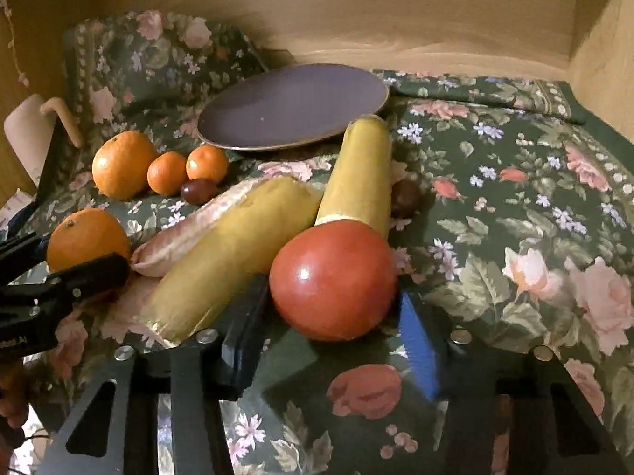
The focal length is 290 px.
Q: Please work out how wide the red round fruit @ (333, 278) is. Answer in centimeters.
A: 4.5 cm
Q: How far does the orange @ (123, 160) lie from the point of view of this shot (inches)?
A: 7.4 in
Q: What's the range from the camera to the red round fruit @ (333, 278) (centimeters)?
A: 9.2 cm
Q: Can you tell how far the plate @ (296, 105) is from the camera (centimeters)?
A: 28.6 cm
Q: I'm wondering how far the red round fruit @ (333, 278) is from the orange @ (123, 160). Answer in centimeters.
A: 20.7 cm
